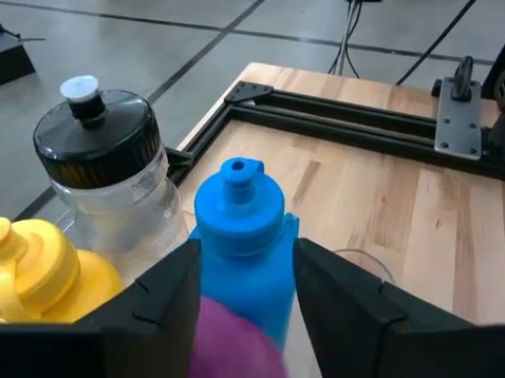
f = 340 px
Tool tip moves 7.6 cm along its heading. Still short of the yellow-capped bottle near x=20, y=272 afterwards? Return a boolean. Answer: False
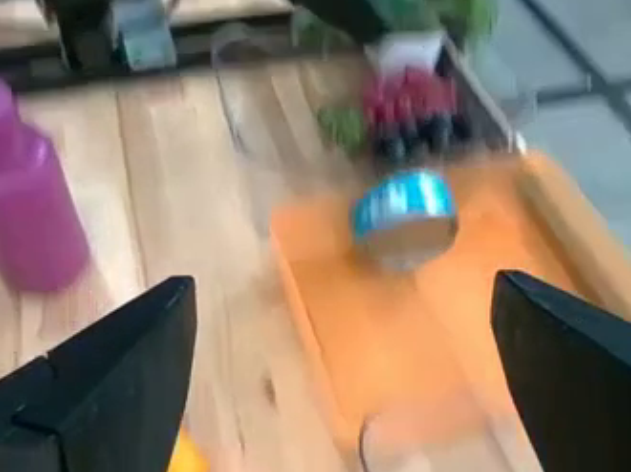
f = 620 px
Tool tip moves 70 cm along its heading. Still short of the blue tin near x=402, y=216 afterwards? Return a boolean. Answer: False
